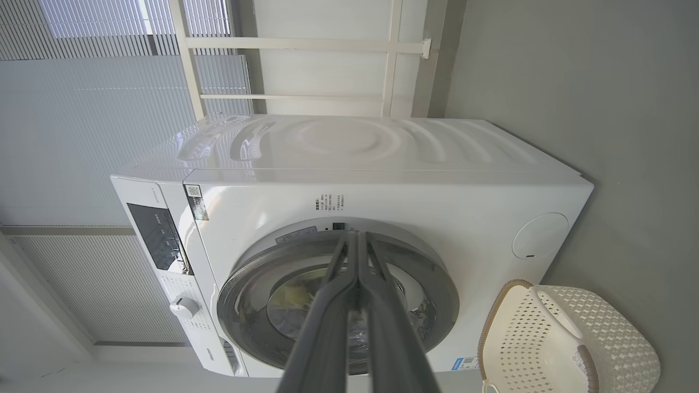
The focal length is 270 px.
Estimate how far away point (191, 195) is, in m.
0.40
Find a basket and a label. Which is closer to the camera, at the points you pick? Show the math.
Basket: pixel (535, 361), depth ≈ 54.4 cm
Label: pixel (331, 201), depth ≈ 41.3 cm
Depths: 41.3 < 54.4
Answer: label
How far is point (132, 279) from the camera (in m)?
1.49
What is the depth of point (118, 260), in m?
1.42
